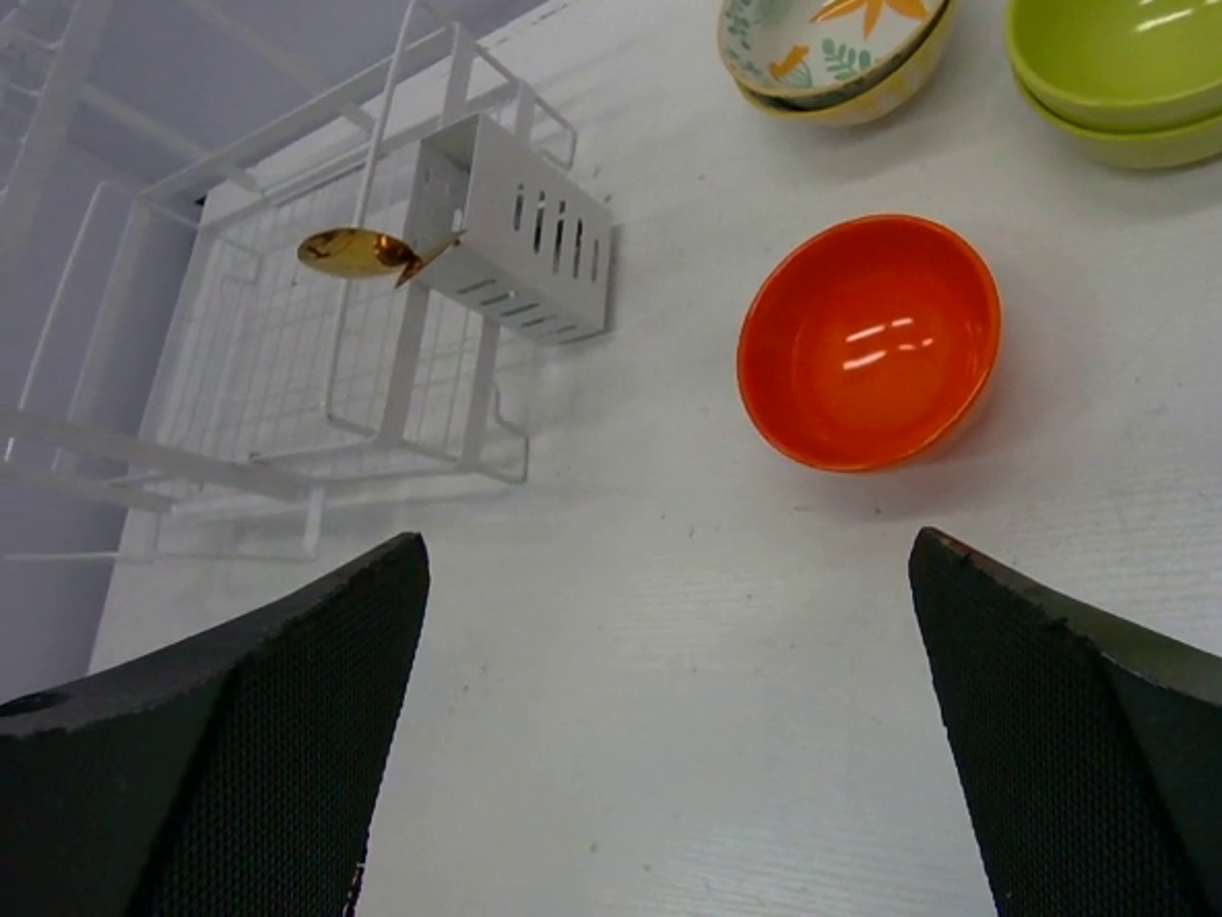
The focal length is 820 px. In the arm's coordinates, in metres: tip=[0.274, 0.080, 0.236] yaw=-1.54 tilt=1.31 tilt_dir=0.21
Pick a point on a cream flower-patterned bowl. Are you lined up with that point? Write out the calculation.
Cream flower-patterned bowl: at (828, 3)
Where the gripper would land, going straight down: (987, 651)
Gap right in the image ≈ -0.027 m
Gap up in the image ≈ 0.331 m
Image right, in the arm's axes = (cos(yaw), sin(yaw)) = (cos(-1.54), sin(-1.54)) = (0.031, -1.000)
Image up, in the arm's axes = (-sin(yaw), cos(yaw)) = (1.000, 0.031)
Move = gap right × image right + gap up × image up = -0.027 × (0.031, -1.000) + 0.331 × (1.000, 0.031) = (0.330, 0.037) m
Target = tip + move = (0.274, 0.080) + (0.330, 0.037) = (0.604, 0.117) m
Distance to move = √(0.330² + 0.037²) = 0.332 m
Lined up (within 0.02 m)? 0.332 ≥ 0.02, so no
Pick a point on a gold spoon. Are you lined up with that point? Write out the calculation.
Gold spoon: at (351, 255)
Where the gripper would land, going straight down: (987, 651)
Gap right in the image ≈ -0.199 m
Gap up in the image ≈ 0.161 m
Image right, in the arm's axes = (cos(yaw), sin(yaw)) = (cos(-1.54), sin(-1.54)) = (0.031, -1.000)
Image up, in the arm's axes = (-sin(yaw), cos(yaw)) = (1.000, 0.031)
Move = gap right × image right + gap up × image up = -0.199 × (0.031, -1.000) + 0.161 × (1.000, 0.031) = (0.155, 0.204) m
Target = tip + move = (0.274, 0.080) + (0.155, 0.204) = (0.429, 0.284) m
Distance to move = √(0.155² + 0.204²) = 0.256 m
Lined up (within 0.02 m)? 0.256 ≥ 0.02, so no
